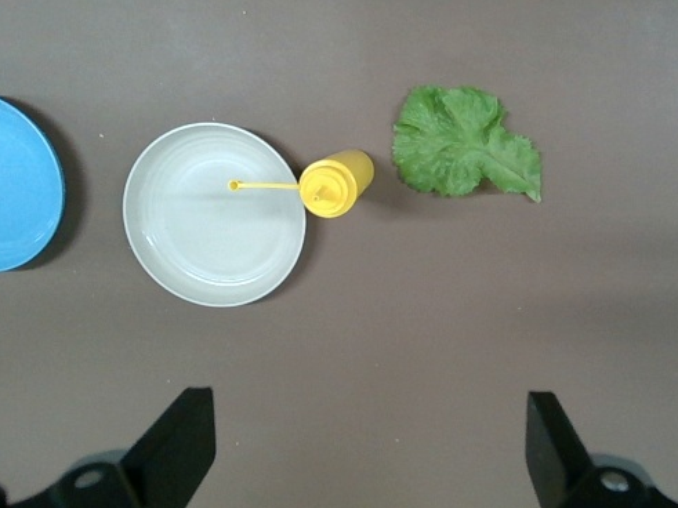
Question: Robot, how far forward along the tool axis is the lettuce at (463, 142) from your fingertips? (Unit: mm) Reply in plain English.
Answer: Along the tool axis, the lettuce at (463, 142) sits beyond the tool tip by 394 mm.

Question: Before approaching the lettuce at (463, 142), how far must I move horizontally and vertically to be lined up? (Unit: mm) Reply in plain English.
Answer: Depth aside, aligning with the lettuce at (463, 142) needs a move of 68 mm right and 82 mm up.

